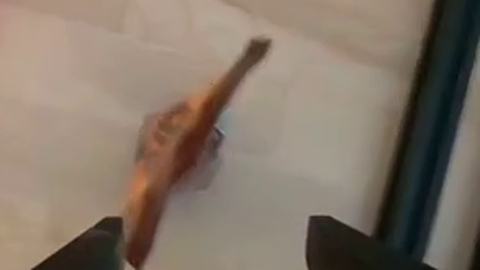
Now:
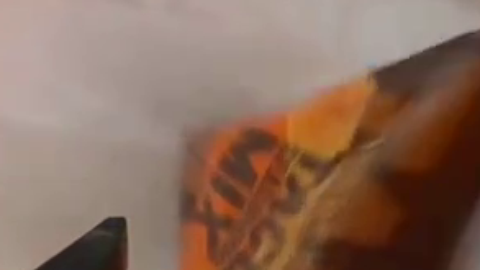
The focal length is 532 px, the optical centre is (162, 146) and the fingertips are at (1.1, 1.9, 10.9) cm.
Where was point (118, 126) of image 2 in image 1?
[104, 110]
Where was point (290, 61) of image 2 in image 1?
[218, 75]
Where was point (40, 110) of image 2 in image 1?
[54, 95]
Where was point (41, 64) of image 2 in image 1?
[57, 66]
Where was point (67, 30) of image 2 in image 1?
[75, 45]
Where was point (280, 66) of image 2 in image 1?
[211, 78]
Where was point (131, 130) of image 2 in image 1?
[112, 113]
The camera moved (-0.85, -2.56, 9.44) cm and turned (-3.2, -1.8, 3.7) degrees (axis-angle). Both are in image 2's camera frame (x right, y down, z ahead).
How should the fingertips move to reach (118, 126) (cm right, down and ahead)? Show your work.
In image 1: (104, 110)
Lens distortion: small
Corrected for the turn = (104, 110) rotated by (3.2, 1.8, -3.7) degrees = (117, 83)
Parallax in y = 83 − 126 = -43 px
Pixels from centre = 83 − 146 = -63 px
Depth = (focal length × move down − pixels from centre × move ahead) ÷ parallax = (532 × (-2.56) − (-63) × 9.44) ÷ (-43) = (-1361.92 − (-594.72)) ÷ (-43) = -767.2 ÷ (-43) = 17.8 cm
Right of the camera = (x − centre x) × depth ÷ focal length = (118 − 162) × 17.8 ÷ 532 = -1.5 cm
Down from the camera = (y − centre y) × depth ÷ focal length = (126 − 146) × 17.8 ÷ 532 = -0.7 cm
From the fingertips = (right, down, depth) − fingertips = (-1.5, -0.7, 17.8) − (1.1, 1.9, 10.9) = (-2.6, -2.6, 6.9) cm
If I closed now, would that point be between the fingertips? no
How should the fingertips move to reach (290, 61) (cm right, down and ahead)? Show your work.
In image 1: (218, 75)
Lens distortion: small
Corrected for the turn = (218, 75) rotated by (3.2, 1.8, -3.7) degrees = (230, 40)
Parallax in x = 230 − 290 = -60 px
Pixels from centre = 230 − 162 = 68 px
Depth = (focal length × move right − pixels from centre × move ahead) ÷ parallax = (532 × (-0.85) − 68 × 9.44) ÷ (-60) = (-452.2 − 641.92) ÷ (-60) = -1094.12 ÷ (-60) = 18.2 cm
Right of the camera = (x − centre x) × depth ÷ focal length = (290 − 162) × 18.2 ÷ 532 = 4.4 cm
Down from the camera = (y − centre y) × depth ÷ focal length = (61 − 146) × 18.2 ÷ 532 = -2.9 cm
From the fingertips = (right, down, depth) − fingertips = (4.4, -2.9, 18.2) − (1.1, 1.9, 10.9) = (3.3, -4.8, 7.3) cm
If I closed now, would that point be between the fingertips? no
